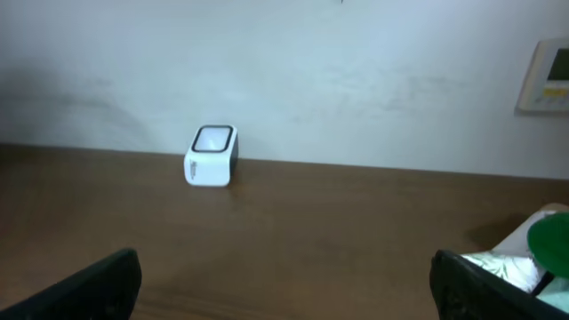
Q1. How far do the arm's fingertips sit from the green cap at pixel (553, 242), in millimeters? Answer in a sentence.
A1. The gap is 377 mm.

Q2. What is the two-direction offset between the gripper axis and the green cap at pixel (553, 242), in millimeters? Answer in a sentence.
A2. You'd move 299 mm to the right and 144 mm down.

